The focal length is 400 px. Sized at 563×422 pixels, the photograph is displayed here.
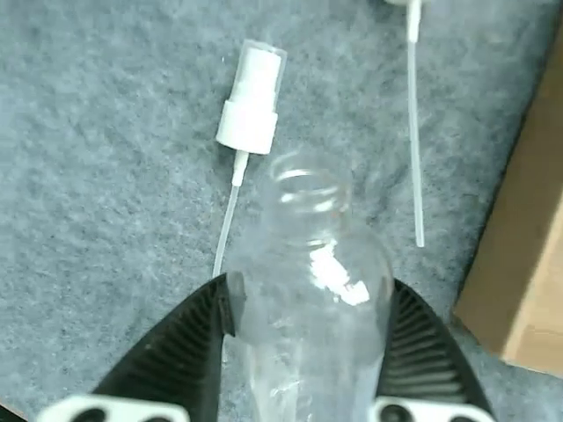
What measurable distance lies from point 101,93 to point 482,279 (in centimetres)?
18.6

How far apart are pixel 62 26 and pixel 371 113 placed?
5.34 inches

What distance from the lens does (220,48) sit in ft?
0.56

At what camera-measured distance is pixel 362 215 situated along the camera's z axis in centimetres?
18.8

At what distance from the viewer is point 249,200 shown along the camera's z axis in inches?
7.23

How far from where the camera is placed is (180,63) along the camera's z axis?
17.0cm

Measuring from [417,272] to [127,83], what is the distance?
15.8 centimetres

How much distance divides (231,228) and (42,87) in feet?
0.33

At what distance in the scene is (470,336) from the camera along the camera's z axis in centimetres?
20.3

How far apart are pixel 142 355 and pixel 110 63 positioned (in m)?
0.13

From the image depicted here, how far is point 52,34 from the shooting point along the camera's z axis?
165 millimetres

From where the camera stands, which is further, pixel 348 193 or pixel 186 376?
pixel 348 193

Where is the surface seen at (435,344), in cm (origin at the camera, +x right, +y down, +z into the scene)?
(3.4, 3.2, 9.5)

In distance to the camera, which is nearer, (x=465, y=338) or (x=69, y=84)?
(x=69, y=84)

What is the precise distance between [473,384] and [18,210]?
0.629ft

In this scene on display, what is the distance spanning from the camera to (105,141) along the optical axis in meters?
0.17

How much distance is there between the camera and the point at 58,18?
16.4 centimetres

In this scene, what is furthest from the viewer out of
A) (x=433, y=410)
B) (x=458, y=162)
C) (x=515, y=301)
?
(x=458, y=162)

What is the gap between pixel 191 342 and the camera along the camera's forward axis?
0.313 feet

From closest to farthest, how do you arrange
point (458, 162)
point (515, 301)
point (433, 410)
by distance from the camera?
point (433, 410), point (515, 301), point (458, 162)

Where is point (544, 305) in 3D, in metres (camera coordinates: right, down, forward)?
(0.127, 0.047, 0.199)

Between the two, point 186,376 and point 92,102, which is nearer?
point 186,376

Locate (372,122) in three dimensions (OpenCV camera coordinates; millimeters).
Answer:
(36, -40, 179)
